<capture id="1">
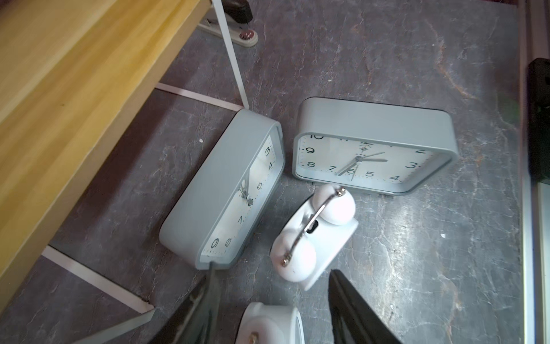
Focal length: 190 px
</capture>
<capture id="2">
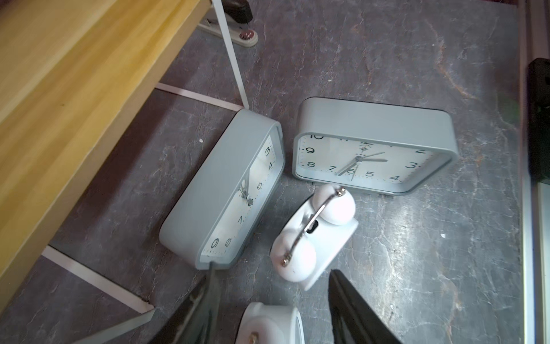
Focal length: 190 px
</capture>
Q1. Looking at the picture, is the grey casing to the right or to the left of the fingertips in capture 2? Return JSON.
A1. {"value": "left"}

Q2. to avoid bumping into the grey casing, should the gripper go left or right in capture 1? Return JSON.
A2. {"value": "right"}

